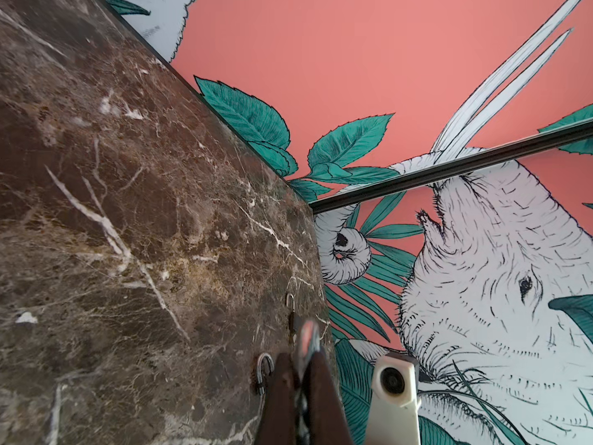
Prompt: how much further back is the spot at 454,126 compared to the spot at 241,111
I need it in metres.
Response: 0.142 m

Prompt: how much further back is the spot at 401,237 compared to the spot at 31,277
I need it in metres.
Response: 0.617 m

Prompt: how much further back is the spot at 492,189 compared to the spot at 557,334
I need it in metres.
Response: 0.114 m

